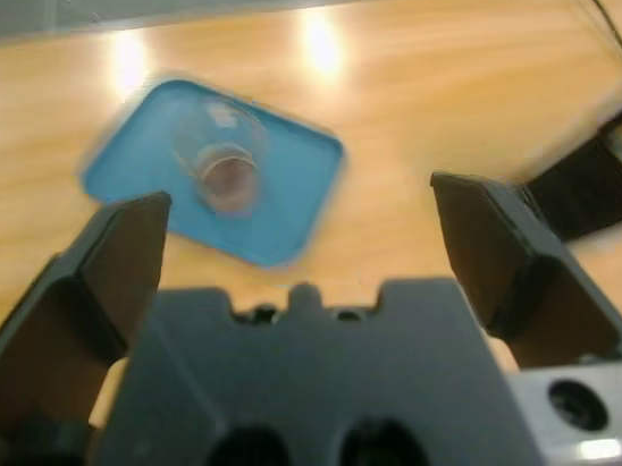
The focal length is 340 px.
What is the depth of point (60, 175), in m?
0.340
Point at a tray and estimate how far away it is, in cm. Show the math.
Location: (135, 164)
Edges: (116, 129), (319, 210)
Size in pixels = √((319 - 116)² + (210 - 129)²) = 219 px
Physical size ≈ 23.2 cm
Depth = focal length × physical size / size in pixels = 340 × 23.2 / 219 = 36.0 cm
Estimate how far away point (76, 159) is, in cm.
34.8
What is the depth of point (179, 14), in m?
1.467
